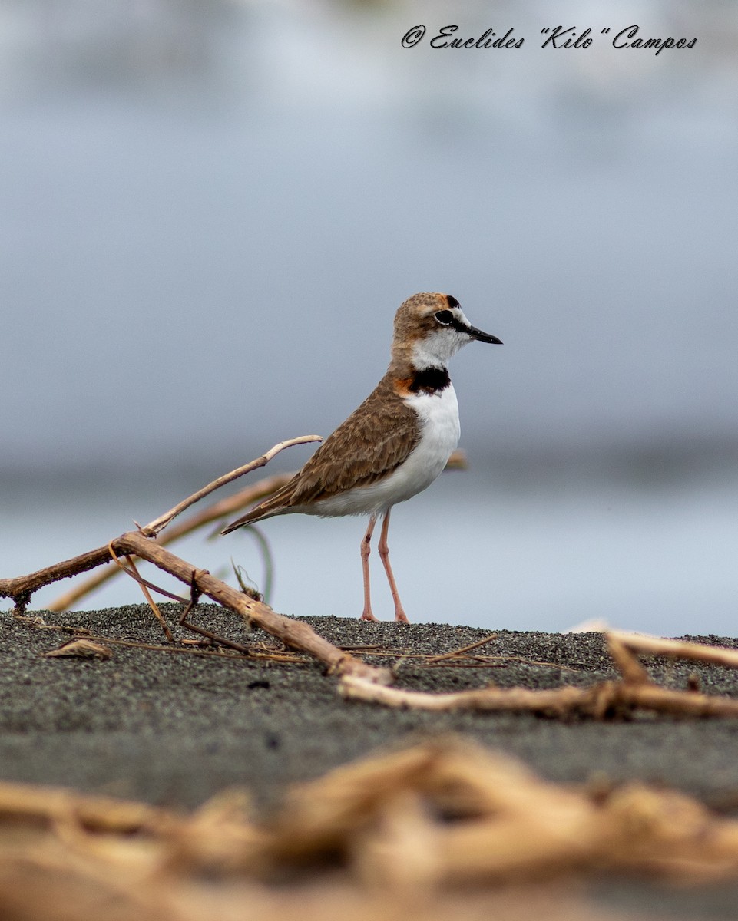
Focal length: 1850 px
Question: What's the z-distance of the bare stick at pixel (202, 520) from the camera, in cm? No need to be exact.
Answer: around 75 centimeters

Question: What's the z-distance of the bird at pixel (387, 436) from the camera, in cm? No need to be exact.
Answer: around 79 centimeters

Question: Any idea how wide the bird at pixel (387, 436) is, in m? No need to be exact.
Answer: around 0.05 meters

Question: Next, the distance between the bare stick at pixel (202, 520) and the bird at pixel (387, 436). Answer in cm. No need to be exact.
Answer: around 9 centimeters

